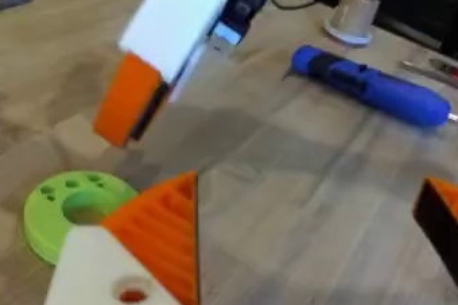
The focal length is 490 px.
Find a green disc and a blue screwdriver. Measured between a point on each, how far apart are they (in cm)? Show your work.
Green disc: at (77, 197), depth ≈ 37.3 cm
Blue screwdriver: at (403, 99), depth ≈ 60.4 cm
Difference across the image ≈ 36.3 cm
Depth difference = 60.4 - 37.3 = 23.1 cm
Straight-line distance = √(difference across the image² + depth difference²) = √(36.3² + 23.1²) = 43.0 cm
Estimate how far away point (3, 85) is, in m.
0.493
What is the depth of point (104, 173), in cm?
39.3
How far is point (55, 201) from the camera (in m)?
0.357
